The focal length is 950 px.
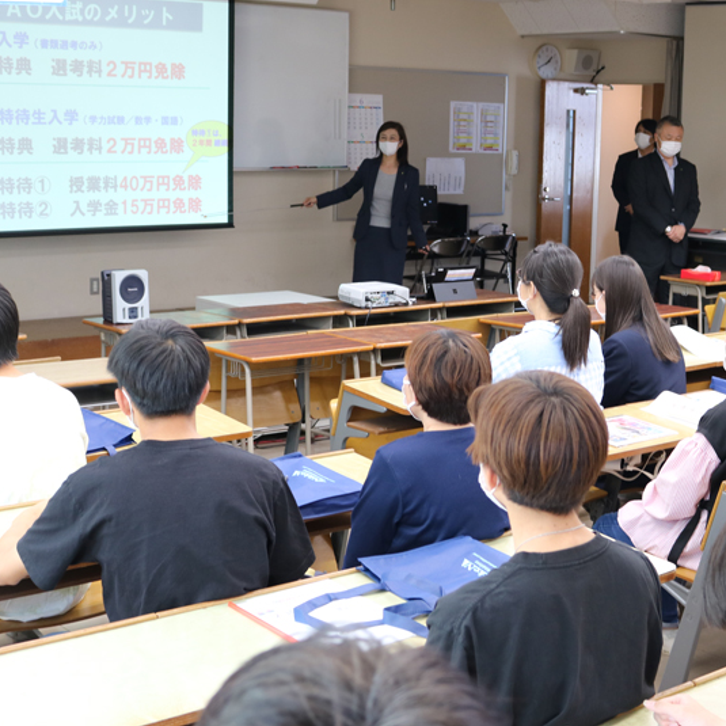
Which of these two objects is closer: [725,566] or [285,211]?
[725,566]

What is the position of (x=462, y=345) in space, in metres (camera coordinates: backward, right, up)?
(-2.27, 0.24, 0.04)

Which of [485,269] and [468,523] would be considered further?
[485,269]

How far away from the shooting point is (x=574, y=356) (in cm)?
334

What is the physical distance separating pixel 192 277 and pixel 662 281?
3.71 metres

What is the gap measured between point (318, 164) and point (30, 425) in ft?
20.3

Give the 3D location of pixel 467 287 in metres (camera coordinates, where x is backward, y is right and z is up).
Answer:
(-5.85, 0.64, 0.47)

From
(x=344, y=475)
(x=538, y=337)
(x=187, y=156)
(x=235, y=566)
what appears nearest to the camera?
(x=235, y=566)

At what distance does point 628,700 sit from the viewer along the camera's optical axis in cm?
143

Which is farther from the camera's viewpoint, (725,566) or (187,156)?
(187,156)

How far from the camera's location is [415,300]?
18.8 ft

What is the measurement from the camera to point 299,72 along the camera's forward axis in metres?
7.88

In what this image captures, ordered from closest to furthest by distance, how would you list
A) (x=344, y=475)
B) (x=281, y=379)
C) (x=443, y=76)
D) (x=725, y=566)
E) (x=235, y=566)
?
(x=725, y=566) → (x=235, y=566) → (x=344, y=475) → (x=281, y=379) → (x=443, y=76)

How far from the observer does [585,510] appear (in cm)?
416

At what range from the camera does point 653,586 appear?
4.72 ft

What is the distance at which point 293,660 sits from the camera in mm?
470

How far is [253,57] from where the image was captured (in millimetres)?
7613

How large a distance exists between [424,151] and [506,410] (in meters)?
7.75

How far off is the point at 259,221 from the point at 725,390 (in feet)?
16.6

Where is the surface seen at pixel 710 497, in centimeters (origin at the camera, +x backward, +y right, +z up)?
(-261, 95, -37)

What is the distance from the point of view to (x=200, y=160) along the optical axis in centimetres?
739

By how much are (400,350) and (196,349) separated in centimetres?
305

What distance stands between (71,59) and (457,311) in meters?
3.28
